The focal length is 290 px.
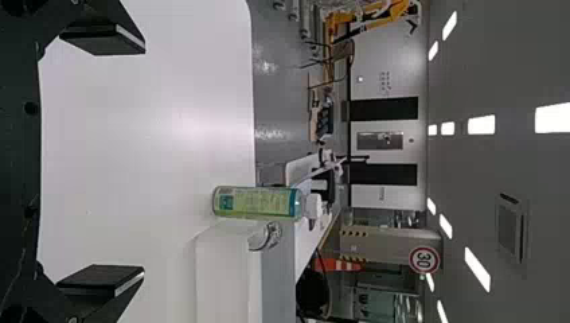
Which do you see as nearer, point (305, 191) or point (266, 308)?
point (266, 308)

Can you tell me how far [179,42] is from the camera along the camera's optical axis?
411 mm

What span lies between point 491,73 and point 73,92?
17.719ft

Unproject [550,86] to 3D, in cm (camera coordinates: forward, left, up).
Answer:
(296.3, -272.3, 75.7)

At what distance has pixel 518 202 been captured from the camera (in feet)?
11.463

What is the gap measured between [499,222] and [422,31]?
5.049m

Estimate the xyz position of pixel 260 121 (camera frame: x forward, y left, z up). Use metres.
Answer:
(3.004, 0.260, 0.398)

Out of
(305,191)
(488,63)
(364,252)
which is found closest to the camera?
(305,191)

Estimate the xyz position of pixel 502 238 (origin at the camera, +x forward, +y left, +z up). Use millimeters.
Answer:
(3844, -2892, -1048)

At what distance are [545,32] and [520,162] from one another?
1434 millimetres

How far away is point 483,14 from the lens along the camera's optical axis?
4.630 meters

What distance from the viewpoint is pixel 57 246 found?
0.251m

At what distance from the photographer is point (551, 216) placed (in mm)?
2860

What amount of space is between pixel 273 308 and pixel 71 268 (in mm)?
523

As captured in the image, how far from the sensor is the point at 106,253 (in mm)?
298

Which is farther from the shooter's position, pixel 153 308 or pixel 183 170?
pixel 183 170

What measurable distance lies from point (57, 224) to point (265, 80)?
9.938ft

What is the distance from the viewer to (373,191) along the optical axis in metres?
7.648

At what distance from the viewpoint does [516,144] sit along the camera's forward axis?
3.560 metres

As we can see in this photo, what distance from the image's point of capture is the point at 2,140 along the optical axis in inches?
2.95

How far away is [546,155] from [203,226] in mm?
3770

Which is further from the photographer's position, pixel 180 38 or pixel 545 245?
pixel 545 245

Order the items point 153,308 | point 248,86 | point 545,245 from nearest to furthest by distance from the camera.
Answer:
point 153,308, point 248,86, point 545,245
